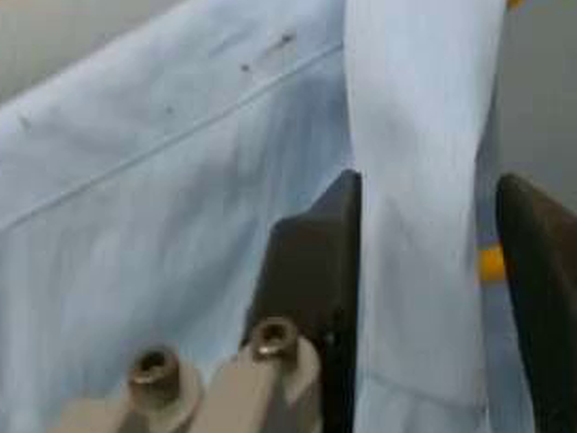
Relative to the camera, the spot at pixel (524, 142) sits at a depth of 24.7 inches.
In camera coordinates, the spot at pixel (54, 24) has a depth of 20.5 inches.
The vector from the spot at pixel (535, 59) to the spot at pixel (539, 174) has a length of 3.8 inches.
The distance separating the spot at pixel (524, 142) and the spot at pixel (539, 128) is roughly 0.8 inches.
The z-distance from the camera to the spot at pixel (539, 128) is 24.6 inches.
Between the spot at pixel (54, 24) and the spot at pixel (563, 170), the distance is 20.6 inches.
